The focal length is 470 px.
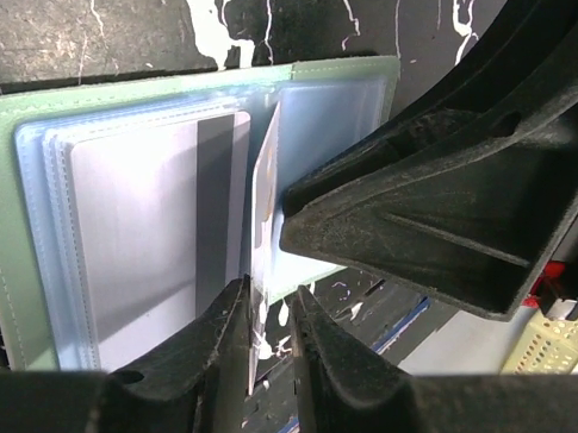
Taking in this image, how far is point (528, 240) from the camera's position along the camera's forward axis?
0.471ft

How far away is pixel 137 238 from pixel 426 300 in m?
0.286

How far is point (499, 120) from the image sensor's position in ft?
0.421

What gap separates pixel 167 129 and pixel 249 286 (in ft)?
0.165

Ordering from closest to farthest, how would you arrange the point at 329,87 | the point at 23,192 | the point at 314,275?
1. the point at 23,192
2. the point at 329,87
3. the point at 314,275

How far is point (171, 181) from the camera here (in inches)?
5.16

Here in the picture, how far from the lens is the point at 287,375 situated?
26.8 centimetres

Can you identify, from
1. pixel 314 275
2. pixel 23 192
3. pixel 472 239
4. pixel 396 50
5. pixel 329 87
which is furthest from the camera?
pixel 314 275

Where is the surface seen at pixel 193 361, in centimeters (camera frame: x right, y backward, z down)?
(-1.7, -8.0, 2.5)

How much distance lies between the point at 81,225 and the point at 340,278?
0.160 meters

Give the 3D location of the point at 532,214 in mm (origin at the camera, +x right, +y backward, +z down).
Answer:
(74, -143, 0)

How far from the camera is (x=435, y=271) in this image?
162 mm

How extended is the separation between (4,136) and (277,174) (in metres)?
0.090

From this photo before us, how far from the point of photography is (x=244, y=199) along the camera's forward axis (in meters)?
0.155

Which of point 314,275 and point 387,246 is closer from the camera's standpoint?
point 387,246

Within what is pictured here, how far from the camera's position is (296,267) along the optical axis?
0.203 metres

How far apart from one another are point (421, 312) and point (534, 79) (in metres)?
0.266

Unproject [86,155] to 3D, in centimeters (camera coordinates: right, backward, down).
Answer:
(-4.9, -11.2, -1.5)

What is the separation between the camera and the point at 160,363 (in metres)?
0.078

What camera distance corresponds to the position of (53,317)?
0.127 meters

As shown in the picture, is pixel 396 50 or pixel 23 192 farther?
pixel 396 50

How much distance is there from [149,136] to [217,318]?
5.1 centimetres
